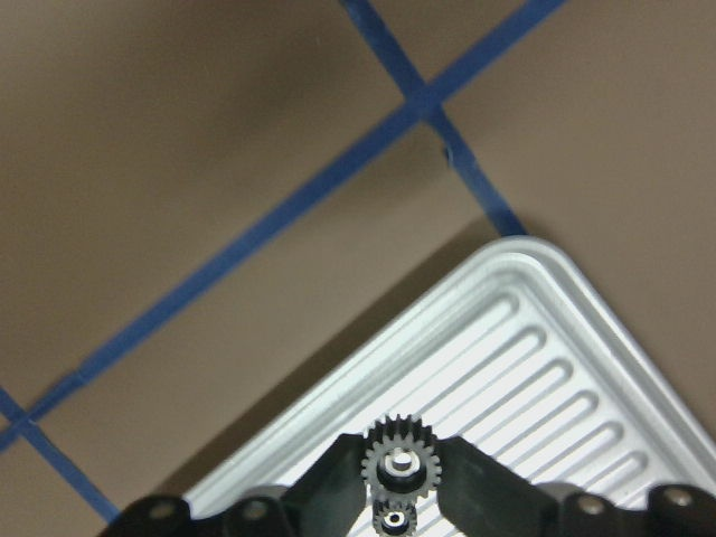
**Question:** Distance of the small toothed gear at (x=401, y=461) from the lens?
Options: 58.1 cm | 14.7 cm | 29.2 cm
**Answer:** 14.7 cm

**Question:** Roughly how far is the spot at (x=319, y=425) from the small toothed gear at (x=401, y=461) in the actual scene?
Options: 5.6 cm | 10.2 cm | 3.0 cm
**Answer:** 10.2 cm

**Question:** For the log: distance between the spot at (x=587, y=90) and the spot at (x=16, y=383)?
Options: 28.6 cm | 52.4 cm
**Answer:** 28.6 cm

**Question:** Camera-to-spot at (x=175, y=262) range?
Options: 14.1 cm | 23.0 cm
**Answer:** 23.0 cm

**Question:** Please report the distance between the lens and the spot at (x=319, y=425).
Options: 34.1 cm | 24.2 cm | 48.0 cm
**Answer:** 24.2 cm

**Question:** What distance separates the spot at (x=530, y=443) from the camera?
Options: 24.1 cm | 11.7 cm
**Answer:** 24.1 cm

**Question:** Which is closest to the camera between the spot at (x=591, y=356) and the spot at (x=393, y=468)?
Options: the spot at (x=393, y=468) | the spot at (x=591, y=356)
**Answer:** the spot at (x=393, y=468)

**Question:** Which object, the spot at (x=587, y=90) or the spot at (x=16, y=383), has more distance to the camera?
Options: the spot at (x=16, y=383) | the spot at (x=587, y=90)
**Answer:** the spot at (x=16, y=383)

